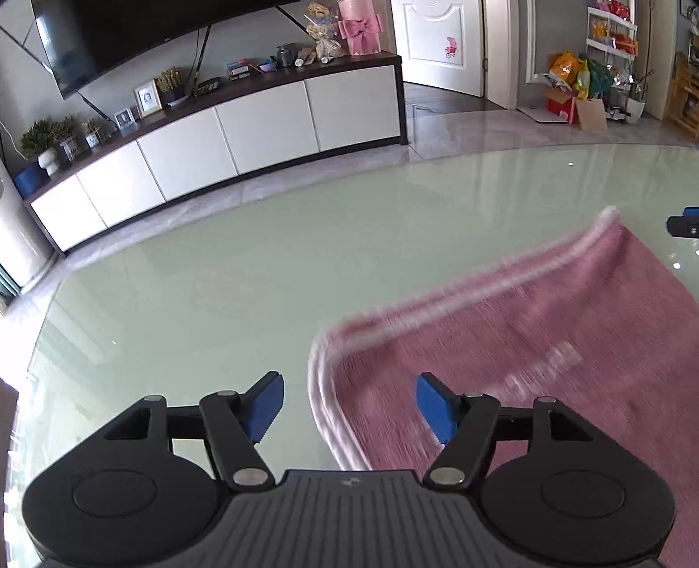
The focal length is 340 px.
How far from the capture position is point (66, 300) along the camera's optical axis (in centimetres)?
31.8

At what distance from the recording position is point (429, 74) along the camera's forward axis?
2.077 m

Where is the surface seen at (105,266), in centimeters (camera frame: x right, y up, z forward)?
(-31.0, 2.7, 34.7)

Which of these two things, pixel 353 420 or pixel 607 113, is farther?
pixel 607 113

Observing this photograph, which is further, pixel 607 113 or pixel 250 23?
pixel 607 113

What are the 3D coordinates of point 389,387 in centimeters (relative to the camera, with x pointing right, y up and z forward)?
(2.5, -6.3, 19.9)

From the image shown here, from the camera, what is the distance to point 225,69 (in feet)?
4.160

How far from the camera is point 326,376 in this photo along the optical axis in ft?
0.695

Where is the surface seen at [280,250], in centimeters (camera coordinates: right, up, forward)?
(-6.4, 3.1, 30.6)

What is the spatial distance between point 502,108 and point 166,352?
2229 millimetres

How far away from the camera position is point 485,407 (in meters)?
0.086

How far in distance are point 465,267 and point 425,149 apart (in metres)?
1.323

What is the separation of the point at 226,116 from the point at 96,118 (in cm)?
80.5

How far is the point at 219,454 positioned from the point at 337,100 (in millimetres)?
1406

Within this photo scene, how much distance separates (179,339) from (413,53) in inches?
100.71

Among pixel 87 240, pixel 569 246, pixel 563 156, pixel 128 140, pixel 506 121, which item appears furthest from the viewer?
pixel 506 121

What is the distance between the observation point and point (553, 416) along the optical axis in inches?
3.00

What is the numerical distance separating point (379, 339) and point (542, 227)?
0.645ft

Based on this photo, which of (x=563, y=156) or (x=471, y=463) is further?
(x=563, y=156)

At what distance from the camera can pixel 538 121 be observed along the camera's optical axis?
1.587 metres

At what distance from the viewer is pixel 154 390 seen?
0.220 metres

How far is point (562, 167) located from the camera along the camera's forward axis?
0.356 metres

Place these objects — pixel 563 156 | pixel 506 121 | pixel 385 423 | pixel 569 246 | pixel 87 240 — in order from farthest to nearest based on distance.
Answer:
pixel 506 121 > pixel 87 240 > pixel 563 156 > pixel 569 246 > pixel 385 423
